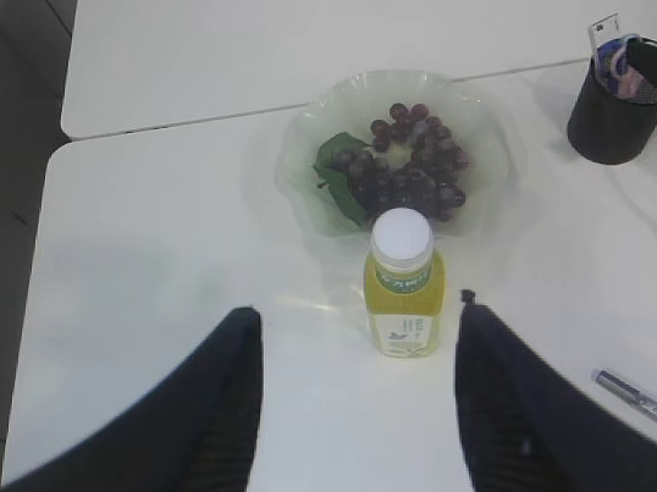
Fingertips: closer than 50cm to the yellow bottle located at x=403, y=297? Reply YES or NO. YES
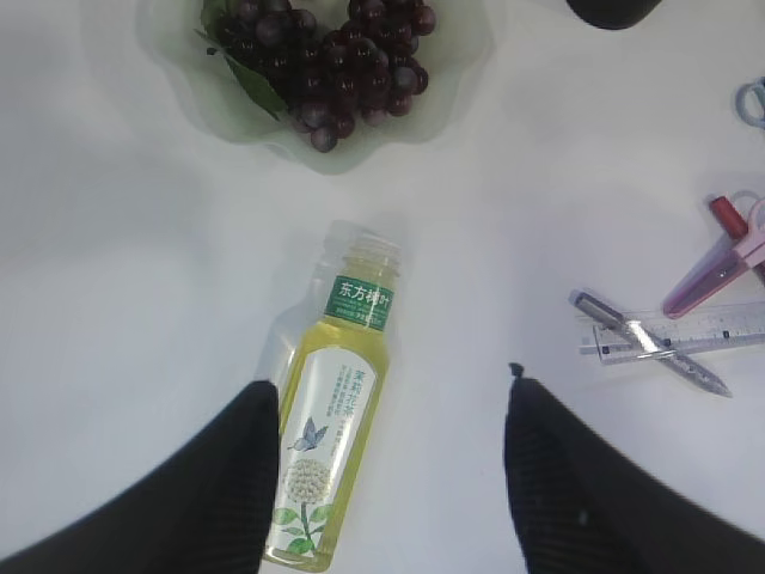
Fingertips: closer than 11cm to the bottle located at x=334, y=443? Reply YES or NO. NO
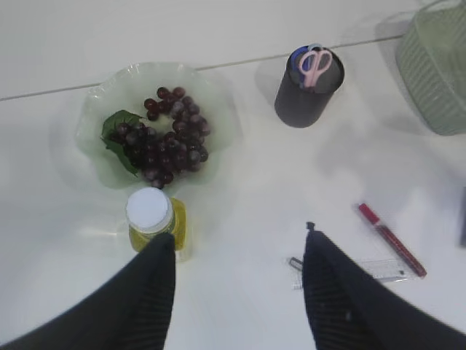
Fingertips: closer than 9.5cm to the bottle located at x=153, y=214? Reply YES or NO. NO
